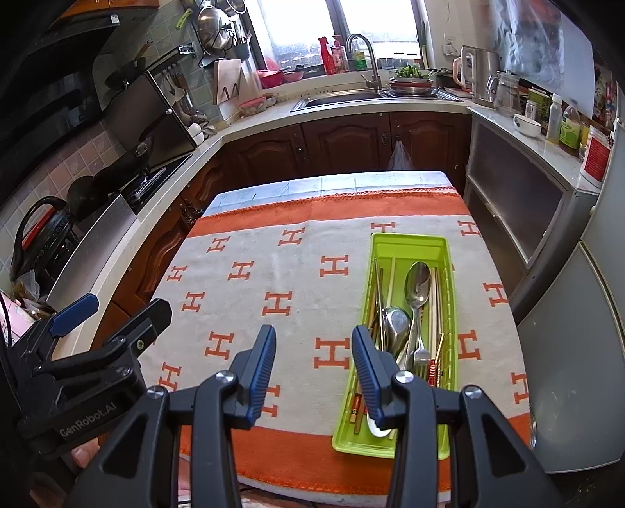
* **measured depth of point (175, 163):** 78.6 cm
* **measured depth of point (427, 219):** 41.9 cm
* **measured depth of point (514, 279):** 61.7 cm
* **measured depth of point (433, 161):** 91.2 cm
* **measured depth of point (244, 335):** 34.1 cm
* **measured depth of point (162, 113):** 65.9 cm
